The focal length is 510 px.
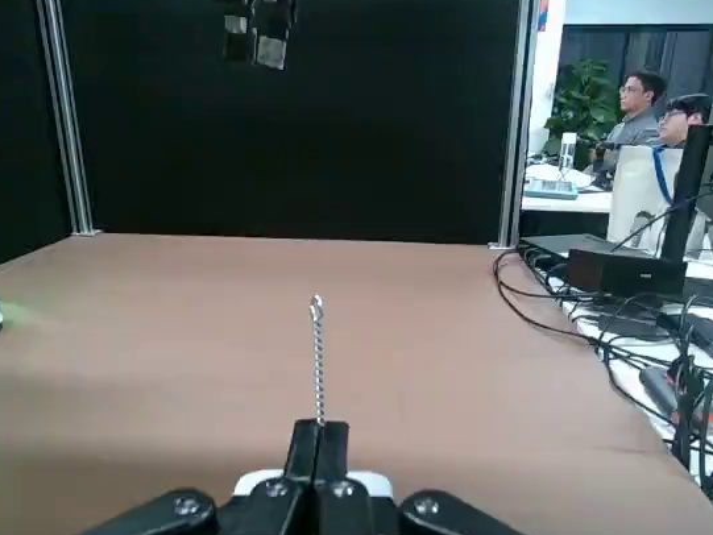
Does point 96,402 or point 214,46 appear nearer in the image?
point 96,402

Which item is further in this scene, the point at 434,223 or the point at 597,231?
the point at 597,231

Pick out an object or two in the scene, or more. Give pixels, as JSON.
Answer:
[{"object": "test tube brush", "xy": [316, 360]}]

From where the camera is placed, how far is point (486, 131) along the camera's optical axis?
129.6cm

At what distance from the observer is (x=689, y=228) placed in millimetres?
1074

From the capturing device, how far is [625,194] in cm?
145.6

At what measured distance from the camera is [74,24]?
1.281 m

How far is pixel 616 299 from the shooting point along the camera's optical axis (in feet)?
3.132

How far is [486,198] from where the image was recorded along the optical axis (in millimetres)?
1344

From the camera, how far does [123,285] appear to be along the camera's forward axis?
1.022m

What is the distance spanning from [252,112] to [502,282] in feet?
2.508

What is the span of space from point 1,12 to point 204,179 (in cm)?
56.9

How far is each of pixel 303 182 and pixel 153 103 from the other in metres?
0.444

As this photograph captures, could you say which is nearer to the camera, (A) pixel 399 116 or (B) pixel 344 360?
(B) pixel 344 360

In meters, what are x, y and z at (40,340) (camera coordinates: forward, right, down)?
(0.778, -0.488, 0.113)

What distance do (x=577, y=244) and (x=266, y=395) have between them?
76.3cm

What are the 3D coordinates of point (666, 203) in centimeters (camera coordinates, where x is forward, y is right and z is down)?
(134.3, 81.7, -16.9)

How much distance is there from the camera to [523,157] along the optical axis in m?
1.310
